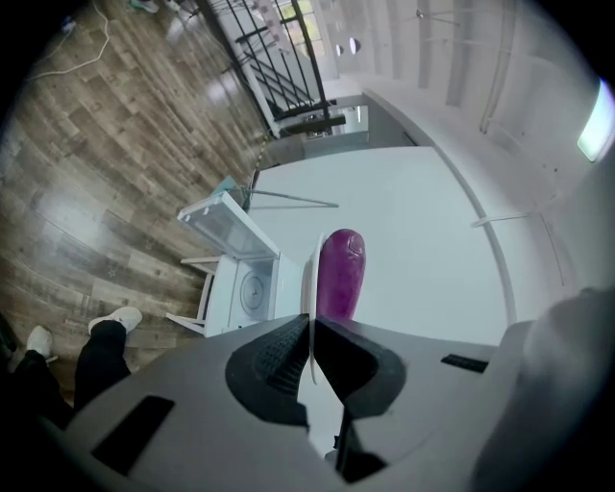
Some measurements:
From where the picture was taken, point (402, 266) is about 78.8 cm away.
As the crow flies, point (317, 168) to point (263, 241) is 112.9 cm.
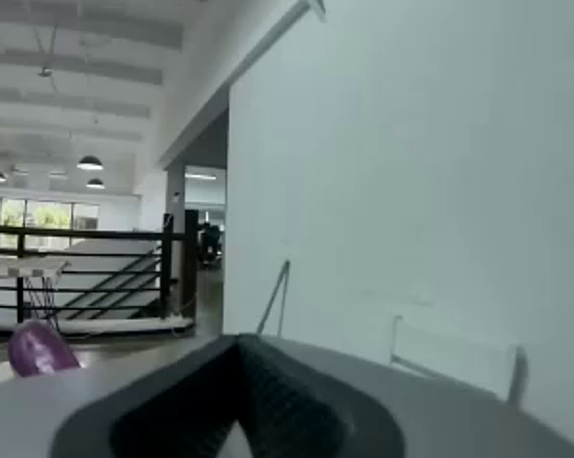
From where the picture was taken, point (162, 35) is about 311.7 cm away.
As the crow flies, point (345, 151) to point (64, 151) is 683.9 cm.
